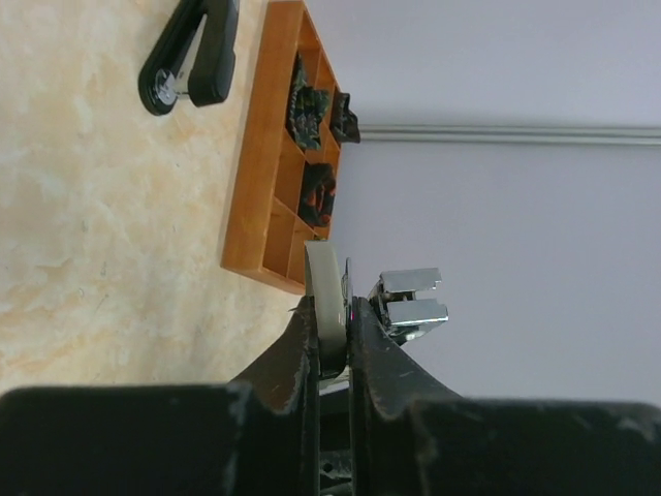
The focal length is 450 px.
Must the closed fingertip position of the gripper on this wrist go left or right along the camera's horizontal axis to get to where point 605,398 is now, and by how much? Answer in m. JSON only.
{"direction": "right", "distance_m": 0.019}

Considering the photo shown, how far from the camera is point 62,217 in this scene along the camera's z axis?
297mm

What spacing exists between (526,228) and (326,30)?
21.75 inches

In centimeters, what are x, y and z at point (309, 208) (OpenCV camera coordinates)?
(-2.9, -5.4, 60.7)

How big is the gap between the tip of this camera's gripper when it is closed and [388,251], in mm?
832

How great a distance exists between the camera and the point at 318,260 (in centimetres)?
12.1

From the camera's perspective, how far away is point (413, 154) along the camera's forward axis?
1000 mm

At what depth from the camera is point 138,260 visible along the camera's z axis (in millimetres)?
373

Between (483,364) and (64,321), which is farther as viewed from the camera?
(483,364)

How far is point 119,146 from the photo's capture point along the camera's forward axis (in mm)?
341

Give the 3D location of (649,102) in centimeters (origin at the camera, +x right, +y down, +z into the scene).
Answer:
(57.3, -26.1, 78.5)

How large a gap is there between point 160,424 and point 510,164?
1012 millimetres

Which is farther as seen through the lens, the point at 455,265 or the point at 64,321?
the point at 455,265

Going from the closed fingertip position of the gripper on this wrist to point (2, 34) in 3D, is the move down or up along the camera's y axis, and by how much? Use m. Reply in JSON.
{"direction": "up", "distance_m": 0.139}

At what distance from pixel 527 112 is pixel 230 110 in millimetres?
626

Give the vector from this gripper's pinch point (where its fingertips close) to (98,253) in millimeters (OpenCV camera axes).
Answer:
(-173, -15, 180)

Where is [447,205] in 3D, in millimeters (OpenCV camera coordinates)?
(253, -92, 959)

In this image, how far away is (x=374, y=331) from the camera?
0.11 metres

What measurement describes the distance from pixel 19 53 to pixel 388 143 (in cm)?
83.2

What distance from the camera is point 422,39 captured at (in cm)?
68.4

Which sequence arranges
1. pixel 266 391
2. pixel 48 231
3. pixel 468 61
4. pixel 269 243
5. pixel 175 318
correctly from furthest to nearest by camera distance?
1. pixel 468 61
2. pixel 269 243
3. pixel 175 318
4. pixel 48 231
5. pixel 266 391

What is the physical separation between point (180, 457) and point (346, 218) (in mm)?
982

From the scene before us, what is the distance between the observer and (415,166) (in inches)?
39.07

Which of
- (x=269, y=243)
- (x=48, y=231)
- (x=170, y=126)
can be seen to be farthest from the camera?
(x=269, y=243)

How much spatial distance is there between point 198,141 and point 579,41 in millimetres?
573

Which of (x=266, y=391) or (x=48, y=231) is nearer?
(x=266, y=391)

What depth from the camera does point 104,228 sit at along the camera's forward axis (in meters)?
0.33
